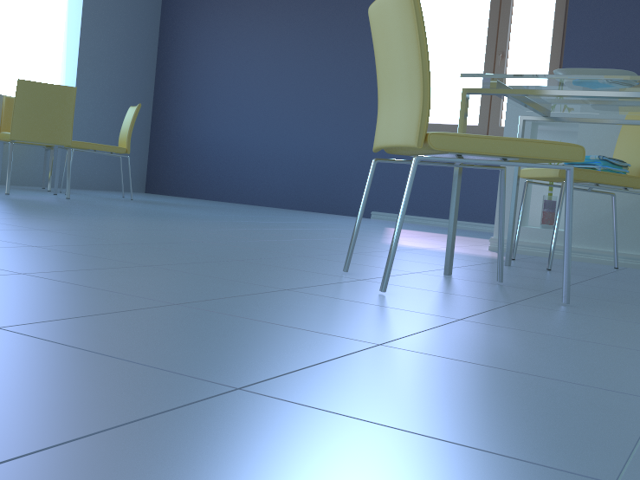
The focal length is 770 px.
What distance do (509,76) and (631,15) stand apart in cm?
382

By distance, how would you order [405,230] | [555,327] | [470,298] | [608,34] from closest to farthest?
[555,327]
[470,298]
[405,230]
[608,34]

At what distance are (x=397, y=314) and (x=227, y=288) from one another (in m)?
0.36

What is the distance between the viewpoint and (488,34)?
5917mm

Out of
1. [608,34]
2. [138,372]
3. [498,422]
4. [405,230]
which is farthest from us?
[608,34]

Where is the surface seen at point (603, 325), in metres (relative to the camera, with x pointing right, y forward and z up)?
(0.57, 1.54, -0.17)

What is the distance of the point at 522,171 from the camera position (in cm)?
309

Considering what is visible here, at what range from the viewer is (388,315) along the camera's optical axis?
142cm

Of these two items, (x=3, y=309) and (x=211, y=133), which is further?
(x=211, y=133)

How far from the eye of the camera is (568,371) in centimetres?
107

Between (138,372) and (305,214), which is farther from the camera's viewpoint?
(305,214)

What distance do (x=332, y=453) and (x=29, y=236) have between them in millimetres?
1819

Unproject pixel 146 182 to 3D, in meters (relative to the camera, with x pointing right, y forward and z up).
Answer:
(-1.71, 7.63, 0.57)

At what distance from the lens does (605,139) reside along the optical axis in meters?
3.38

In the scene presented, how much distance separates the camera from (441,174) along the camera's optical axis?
609cm

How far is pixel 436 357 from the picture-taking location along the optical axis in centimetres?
109

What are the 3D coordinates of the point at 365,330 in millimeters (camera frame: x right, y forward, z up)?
(73, 1245, -146)

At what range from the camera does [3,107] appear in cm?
598

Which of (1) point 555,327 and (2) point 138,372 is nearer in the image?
(2) point 138,372

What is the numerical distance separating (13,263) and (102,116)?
567 cm

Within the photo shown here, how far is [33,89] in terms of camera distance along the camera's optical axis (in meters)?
4.67

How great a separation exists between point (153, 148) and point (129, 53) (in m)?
0.94

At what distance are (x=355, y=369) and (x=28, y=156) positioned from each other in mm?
6022
